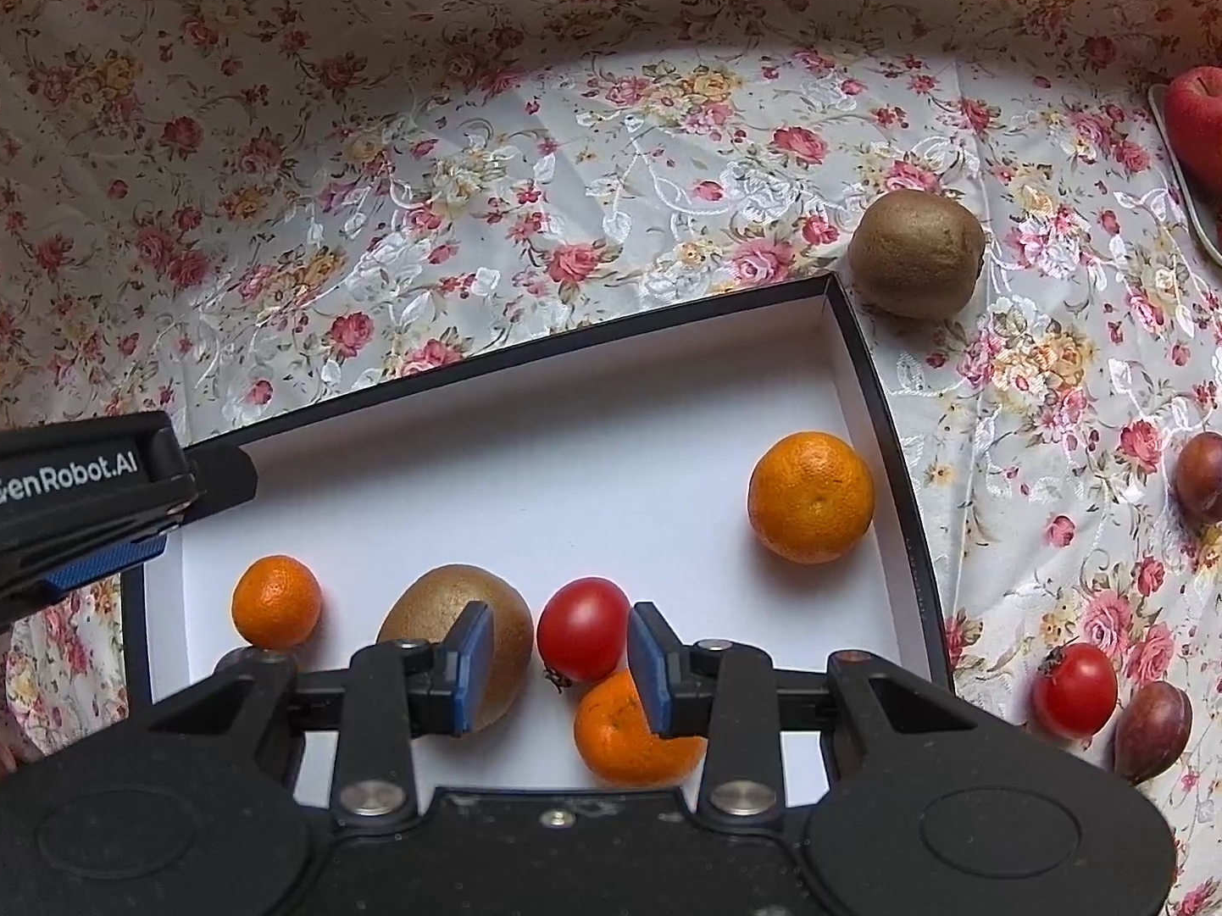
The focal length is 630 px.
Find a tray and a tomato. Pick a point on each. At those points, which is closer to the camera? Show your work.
Tray: at (608, 446), depth: about 23.3 cm
Tomato: at (584, 623), depth: about 19.3 cm
Depths: 19.3 < 23.3
Closer: tomato
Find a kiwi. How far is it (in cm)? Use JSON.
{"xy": [918, 247], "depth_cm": 18.7}
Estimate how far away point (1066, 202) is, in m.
0.209
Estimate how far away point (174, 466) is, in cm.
10.0
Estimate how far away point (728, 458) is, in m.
0.221
